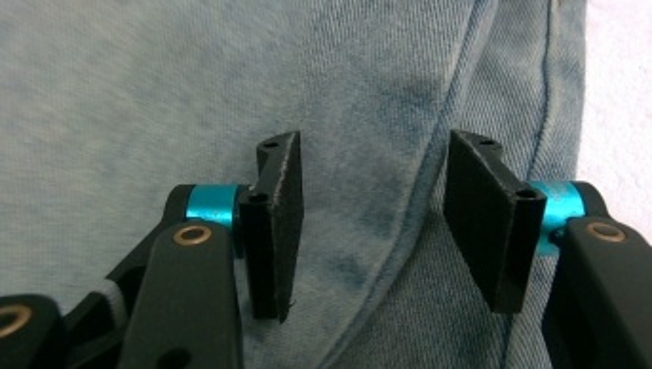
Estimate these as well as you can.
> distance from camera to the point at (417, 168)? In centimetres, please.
It's about 10 centimetres away.
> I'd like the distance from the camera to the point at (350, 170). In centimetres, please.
Estimated at 11 centimetres.
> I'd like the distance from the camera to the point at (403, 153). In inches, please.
Estimated at 4 inches.
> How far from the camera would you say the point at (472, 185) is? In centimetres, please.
The depth is 9 centimetres.
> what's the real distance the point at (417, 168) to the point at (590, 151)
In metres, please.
Somewhere around 0.06 metres.
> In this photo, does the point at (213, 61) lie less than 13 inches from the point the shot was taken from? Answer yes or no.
yes
